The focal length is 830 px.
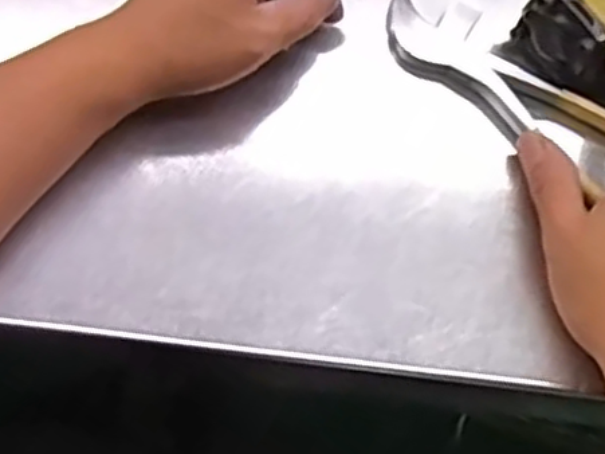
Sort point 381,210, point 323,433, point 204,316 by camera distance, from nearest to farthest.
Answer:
1. point 204,316
2. point 381,210
3. point 323,433

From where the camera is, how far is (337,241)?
0.44 m

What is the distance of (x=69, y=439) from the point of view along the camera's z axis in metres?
0.55

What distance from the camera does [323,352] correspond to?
412 millimetres

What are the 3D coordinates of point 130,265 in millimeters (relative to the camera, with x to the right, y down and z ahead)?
(-87, 19, 410)

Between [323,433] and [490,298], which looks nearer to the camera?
[490,298]

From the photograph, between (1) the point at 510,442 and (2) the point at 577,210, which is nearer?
(2) the point at 577,210

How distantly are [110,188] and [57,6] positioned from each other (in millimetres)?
121

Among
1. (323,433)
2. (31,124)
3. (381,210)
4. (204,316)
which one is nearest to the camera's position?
(31,124)

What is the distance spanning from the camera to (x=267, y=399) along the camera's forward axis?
38.68 inches

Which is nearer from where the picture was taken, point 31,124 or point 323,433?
point 31,124

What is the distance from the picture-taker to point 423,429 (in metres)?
1.08

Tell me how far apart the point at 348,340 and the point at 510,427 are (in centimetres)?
75.2

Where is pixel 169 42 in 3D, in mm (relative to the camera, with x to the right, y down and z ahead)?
(-63, -86, 380)

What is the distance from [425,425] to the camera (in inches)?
42.57

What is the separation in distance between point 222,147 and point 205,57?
0.07 meters

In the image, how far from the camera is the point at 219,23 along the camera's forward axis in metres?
0.39

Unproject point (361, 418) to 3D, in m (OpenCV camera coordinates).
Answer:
(0.066, 0.231, 1.046)

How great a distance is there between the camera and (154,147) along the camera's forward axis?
1.428ft

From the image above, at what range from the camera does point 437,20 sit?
1.546 feet

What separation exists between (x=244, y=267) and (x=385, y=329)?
0.244ft

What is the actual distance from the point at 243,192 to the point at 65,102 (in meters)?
0.11

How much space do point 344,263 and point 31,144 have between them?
16.7 cm
